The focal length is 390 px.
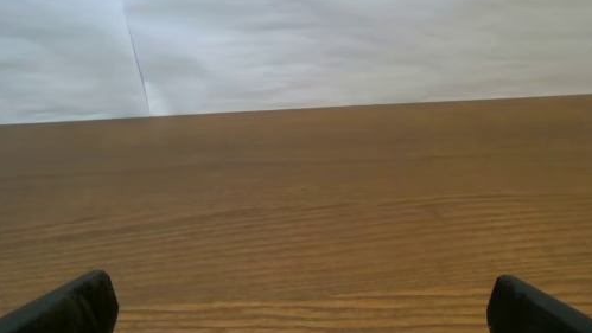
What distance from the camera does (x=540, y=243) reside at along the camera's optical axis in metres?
0.35

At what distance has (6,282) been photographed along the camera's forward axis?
0.34m

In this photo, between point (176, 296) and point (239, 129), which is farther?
point (239, 129)

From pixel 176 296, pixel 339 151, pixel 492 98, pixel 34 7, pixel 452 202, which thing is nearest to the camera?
pixel 176 296

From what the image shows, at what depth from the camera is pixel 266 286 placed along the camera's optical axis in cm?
32.3

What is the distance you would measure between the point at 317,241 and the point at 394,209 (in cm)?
9.3

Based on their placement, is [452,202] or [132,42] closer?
[452,202]

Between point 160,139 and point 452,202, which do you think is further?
point 160,139

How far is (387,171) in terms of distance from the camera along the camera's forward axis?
18.41 inches

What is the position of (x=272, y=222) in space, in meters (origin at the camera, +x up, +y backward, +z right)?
(-0.057, -0.397, -0.024)

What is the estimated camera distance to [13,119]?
0.64 meters

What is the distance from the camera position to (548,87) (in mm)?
633

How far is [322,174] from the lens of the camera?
467mm

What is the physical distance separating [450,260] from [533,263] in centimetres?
6.9

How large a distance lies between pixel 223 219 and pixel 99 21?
37.6 cm

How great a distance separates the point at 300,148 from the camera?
0.53 meters

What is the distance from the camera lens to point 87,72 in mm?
607

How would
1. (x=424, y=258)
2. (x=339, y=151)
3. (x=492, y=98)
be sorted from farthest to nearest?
(x=492, y=98)
(x=339, y=151)
(x=424, y=258)

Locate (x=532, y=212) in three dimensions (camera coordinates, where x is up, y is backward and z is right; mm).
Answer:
(-47, -388, 240)

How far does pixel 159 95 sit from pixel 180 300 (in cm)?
40.4

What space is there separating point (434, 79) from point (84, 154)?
1.763 ft

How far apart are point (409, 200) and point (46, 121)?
59.5 centimetres

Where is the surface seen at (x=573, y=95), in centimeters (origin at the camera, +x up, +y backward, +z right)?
(11.8, -64.0, 46.2)
